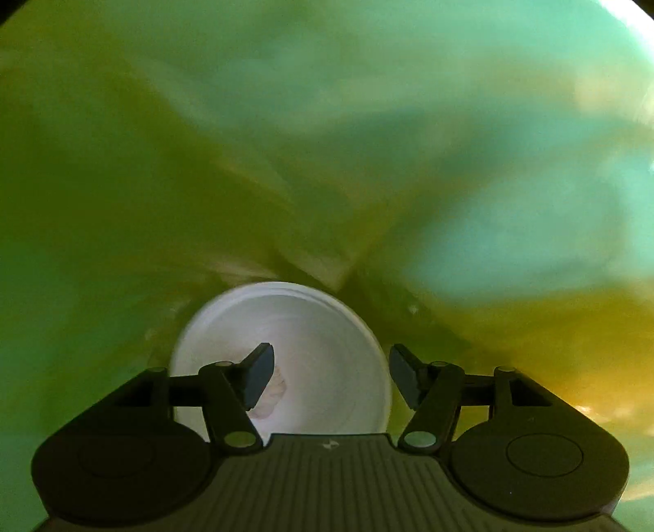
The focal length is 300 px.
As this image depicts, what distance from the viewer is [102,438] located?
0.043 metres

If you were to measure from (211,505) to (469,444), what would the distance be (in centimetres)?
5.1

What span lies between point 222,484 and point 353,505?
0.074ft

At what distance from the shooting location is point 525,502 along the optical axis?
0.109ft

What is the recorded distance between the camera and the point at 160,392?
0.228 feet

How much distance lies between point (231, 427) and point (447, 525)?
0.049 metres

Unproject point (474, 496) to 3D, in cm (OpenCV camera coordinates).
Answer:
(2.5, 3.9, 3.9)

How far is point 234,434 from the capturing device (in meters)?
0.057

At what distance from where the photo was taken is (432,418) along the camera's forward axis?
0.209 feet

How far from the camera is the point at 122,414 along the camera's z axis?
0.053 metres

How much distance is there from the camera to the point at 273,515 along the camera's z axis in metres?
0.037

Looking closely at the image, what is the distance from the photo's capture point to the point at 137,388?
0.069 meters

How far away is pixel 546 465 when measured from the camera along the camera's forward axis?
0.134 ft

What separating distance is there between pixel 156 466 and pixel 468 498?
0.188 feet

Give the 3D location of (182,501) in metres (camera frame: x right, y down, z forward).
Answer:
(-0.026, 0.038, 0.036)

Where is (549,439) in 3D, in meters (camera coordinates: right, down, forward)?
(0.049, 0.037, 0.048)

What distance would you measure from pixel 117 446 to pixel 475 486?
7.0 centimetres
